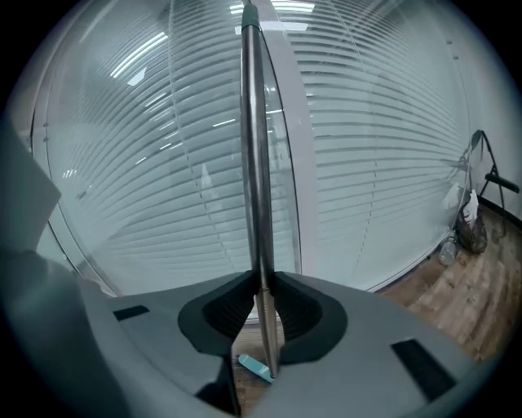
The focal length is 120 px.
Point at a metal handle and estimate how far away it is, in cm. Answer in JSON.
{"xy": [254, 138], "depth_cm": 8.2}
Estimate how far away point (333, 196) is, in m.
0.184
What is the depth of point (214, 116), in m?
0.135
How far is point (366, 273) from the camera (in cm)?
30.3
